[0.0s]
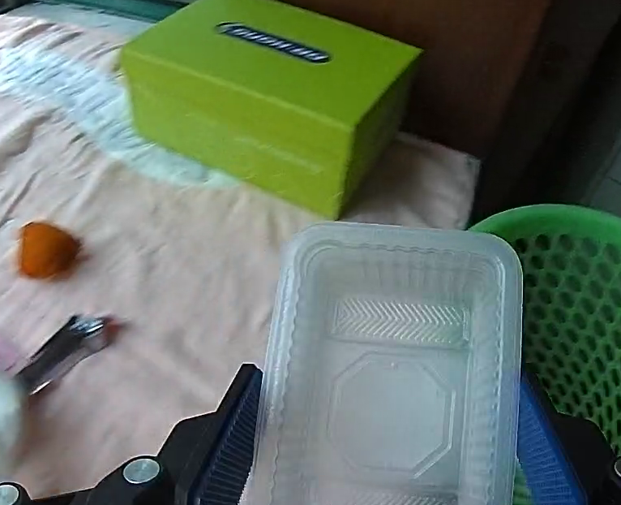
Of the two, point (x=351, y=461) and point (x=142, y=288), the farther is point (x=142, y=288).
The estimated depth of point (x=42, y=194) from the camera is 35.5 centimeters.
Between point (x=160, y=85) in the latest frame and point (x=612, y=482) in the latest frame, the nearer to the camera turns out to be point (x=612, y=482) in the latest frame.
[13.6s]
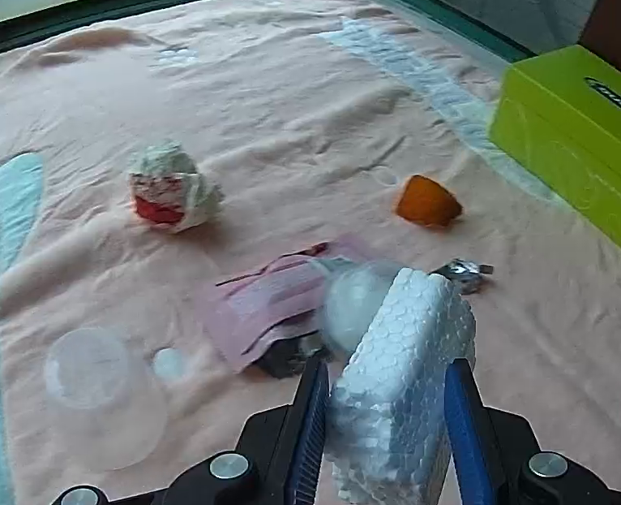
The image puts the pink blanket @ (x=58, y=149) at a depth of 37.5 centimeters.
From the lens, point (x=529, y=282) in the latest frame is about 34.4 centimeters away.
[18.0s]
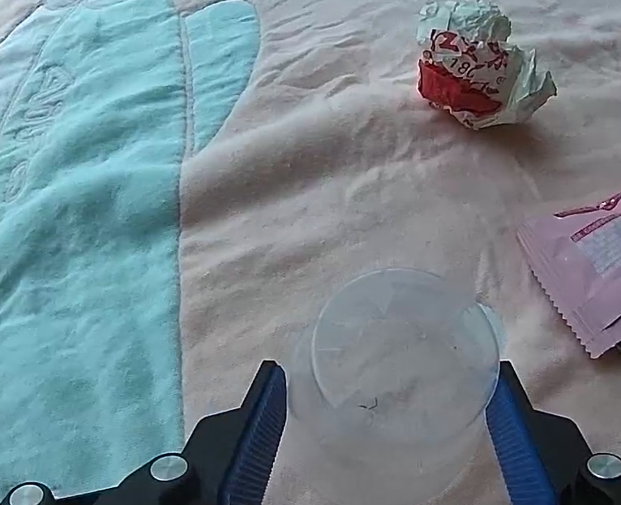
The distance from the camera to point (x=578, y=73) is 24.3 centimeters.
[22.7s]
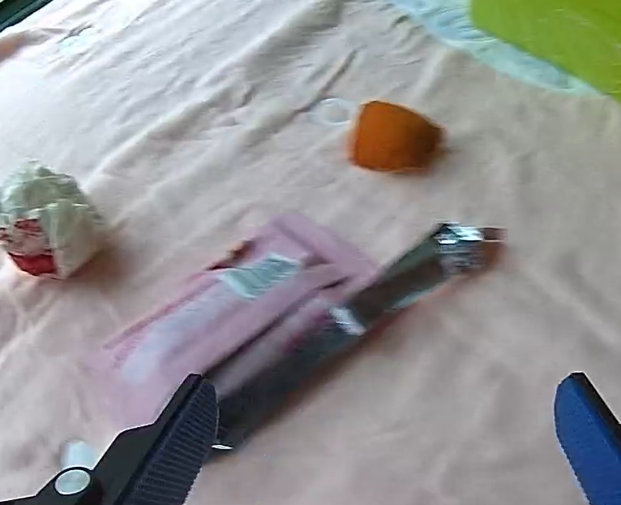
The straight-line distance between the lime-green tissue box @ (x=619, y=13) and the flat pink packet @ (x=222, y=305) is 27.4 centimeters.
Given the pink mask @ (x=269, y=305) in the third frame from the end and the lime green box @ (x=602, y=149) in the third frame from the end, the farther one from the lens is the lime green box.
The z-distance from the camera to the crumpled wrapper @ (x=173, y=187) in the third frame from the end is 30.1 centimeters.
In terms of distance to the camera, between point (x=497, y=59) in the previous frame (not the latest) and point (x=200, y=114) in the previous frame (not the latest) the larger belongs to point (x=200, y=114) in the previous frame (not the latest).
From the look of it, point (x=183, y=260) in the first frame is 32.8 centimeters from the camera.
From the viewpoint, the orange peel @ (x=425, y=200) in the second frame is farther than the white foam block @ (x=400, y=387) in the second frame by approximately 25.0 centimeters.
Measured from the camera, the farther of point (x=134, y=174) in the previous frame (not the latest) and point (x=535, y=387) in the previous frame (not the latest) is point (x=134, y=174) in the previous frame (not the latest).
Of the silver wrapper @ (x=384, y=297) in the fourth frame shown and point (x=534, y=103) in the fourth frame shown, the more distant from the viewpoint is point (x=534, y=103) in the fourth frame shown.
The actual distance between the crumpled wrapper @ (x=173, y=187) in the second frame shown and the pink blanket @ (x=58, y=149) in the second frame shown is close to 15.4 centimeters.
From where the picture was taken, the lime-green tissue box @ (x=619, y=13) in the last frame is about 23.1 centimeters away.
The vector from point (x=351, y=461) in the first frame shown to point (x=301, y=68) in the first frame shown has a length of 29.2 centimeters.
